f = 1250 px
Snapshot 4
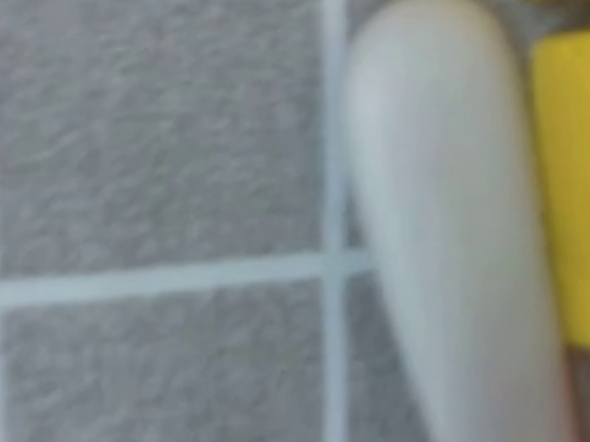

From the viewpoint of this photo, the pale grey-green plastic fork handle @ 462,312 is 13 cm away.
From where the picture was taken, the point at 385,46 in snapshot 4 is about 13 cm away.
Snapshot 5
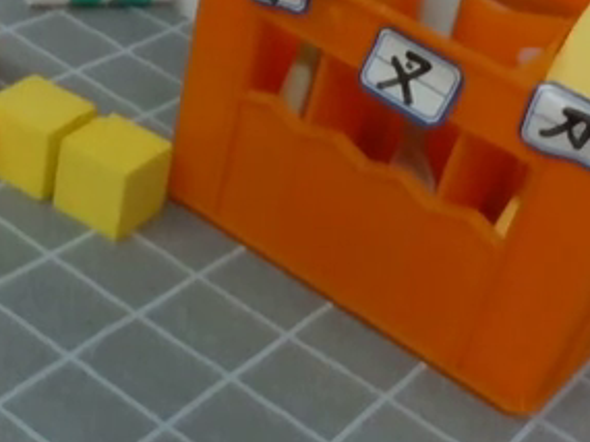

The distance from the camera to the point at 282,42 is 49 cm.
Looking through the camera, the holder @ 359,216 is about 48 cm away.
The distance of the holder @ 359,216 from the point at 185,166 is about 9 cm.
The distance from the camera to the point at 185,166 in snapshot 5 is 53 cm.
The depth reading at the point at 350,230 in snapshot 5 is 49 cm.
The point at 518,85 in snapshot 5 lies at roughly 42 cm from the camera.
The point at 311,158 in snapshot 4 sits 14 cm from the camera.
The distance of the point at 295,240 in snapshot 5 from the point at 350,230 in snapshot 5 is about 3 cm.
